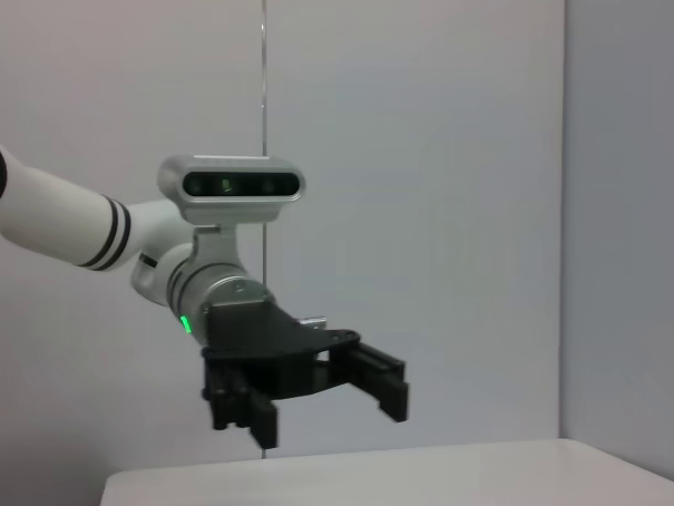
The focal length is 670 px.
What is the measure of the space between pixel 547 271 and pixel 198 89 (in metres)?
0.507

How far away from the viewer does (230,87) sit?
0.793m

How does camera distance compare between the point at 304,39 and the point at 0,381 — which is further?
the point at 304,39

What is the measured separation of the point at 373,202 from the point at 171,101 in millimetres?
268

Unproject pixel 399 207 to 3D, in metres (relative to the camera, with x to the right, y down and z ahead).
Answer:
(0.079, -0.057, 0.854)

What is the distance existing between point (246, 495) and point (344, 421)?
0.187 metres

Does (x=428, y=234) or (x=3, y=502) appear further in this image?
(x=428, y=234)

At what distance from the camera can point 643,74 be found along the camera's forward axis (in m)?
0.779

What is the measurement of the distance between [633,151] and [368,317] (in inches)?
14.60

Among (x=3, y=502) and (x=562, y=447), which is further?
(x=562, y=447)

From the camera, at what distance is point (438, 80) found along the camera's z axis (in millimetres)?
862

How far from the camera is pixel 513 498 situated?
0.679 meters

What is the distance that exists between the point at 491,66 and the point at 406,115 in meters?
0.136

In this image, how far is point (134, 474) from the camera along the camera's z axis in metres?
0.750

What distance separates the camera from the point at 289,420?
0.823 m

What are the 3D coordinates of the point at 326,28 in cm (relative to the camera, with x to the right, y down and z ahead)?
(-1.2, -27.1, 82.2)

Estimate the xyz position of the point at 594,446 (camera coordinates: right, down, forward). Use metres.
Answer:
(0.329, 0.248, 0.866)

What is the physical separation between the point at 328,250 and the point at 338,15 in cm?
28.5

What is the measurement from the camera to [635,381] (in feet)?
2.619

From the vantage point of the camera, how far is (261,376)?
383mm

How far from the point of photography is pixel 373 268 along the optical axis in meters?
0.847
